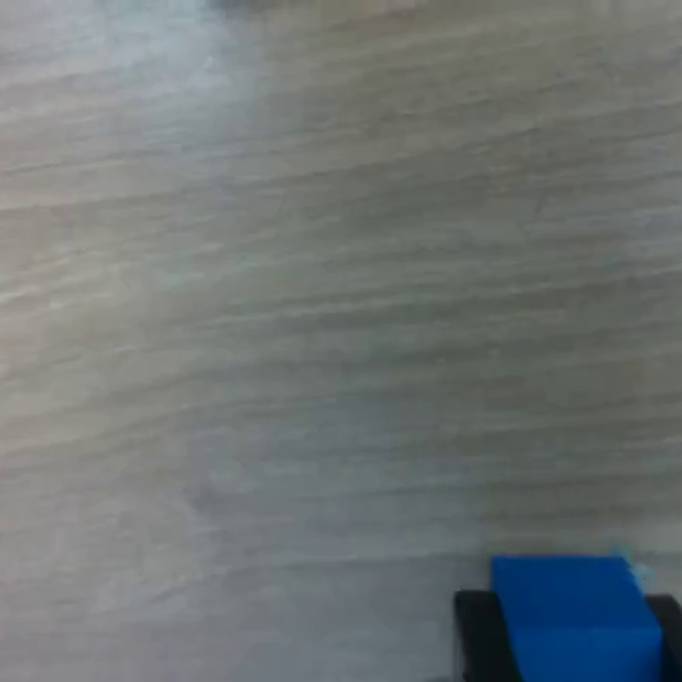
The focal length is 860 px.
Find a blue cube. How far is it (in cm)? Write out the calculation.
Location: (581, 624)
Edges: (506, 619), (655, 619)
Span in the image = 655 - 506 = 149 px
True span: about 2.5 cm
Depth = focal length * true span / span in the image = 860 * 2.5 / 149 = 14.4 cm
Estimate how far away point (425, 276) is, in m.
0.17
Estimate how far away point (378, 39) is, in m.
0.16
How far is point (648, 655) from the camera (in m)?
0.14
